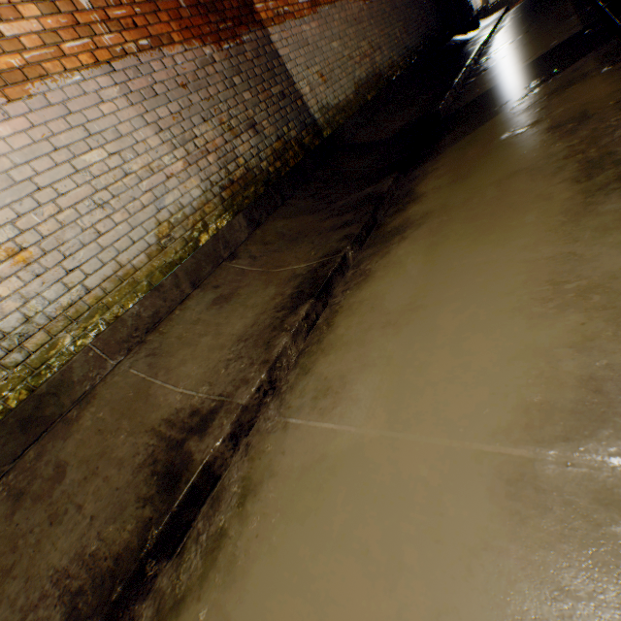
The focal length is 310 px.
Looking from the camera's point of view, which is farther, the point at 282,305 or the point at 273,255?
the point at 273,255

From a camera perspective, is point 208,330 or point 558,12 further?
point 558,12

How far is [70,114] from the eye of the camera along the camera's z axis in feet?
8.14

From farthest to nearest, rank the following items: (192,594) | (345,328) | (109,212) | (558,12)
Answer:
(558,12), (109,212), (345,328), (192,594)

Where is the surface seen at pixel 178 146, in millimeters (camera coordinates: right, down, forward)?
(-1321, -1640, 3096)

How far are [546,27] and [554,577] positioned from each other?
6875mm

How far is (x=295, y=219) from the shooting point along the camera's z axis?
3.39 m

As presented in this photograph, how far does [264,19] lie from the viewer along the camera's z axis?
4.26 metres

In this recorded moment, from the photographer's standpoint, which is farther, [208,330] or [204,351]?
[208,330]

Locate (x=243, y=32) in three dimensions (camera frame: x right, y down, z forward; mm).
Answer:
(-858, -3536, 3949)

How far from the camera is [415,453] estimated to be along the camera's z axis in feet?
3.05

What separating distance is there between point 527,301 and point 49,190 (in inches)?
122

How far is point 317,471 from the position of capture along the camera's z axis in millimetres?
1099

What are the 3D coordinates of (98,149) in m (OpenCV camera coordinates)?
(-1.77, -1.34, 2.59)

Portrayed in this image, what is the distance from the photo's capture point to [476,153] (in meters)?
2.47

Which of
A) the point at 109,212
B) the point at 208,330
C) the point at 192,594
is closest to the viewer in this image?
the point at 192,594

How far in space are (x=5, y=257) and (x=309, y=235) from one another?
2.27 m

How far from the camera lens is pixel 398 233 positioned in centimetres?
224

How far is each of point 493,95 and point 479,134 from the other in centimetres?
125

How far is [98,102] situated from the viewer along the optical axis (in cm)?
264

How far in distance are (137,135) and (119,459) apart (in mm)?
2718

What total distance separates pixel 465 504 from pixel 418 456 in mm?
174

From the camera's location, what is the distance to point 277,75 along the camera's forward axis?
14.1ft
